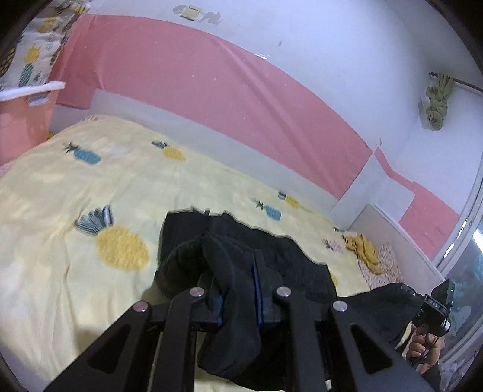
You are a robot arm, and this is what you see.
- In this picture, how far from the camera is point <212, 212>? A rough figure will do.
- Approximately 61 cm
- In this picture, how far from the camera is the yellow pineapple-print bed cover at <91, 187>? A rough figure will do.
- Approximately 36 cm
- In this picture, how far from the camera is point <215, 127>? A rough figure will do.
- Approximately 86 cm
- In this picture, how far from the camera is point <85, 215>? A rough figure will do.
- Approximately 30 cm
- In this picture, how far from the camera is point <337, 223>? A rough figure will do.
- Approximately 130 cm
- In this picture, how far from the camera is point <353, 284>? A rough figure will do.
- Approximately 71 cm
